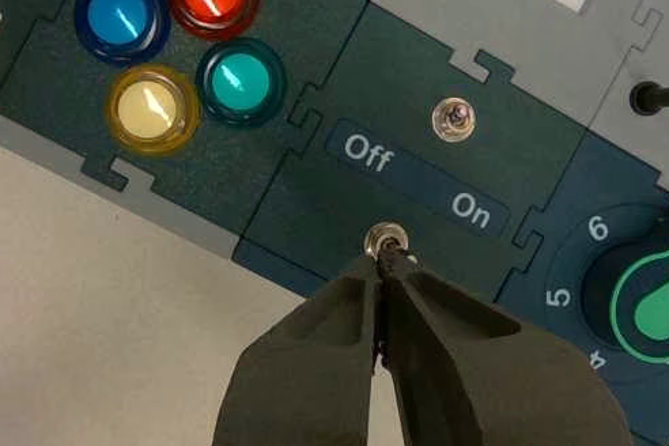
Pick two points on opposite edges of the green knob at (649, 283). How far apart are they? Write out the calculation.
Physical size ≈ 5.2 cm
Edges: (641, 358), (657, 222)
Apparent size = √((657 − 641)² + (358 − 222)²) = 137 px
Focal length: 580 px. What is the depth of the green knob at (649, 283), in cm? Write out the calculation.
Depth = focal length × physical size / apparent size = 580 × 5.2 / 137 = 22.0 cm
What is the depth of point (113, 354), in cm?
21.4
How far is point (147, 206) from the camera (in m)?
0.207
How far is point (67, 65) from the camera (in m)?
0.202
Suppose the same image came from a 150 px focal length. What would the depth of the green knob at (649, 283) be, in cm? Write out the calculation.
Depth = focal length × physical size / apparent size = 150 × 5.2 / 137 = 5.7 cm
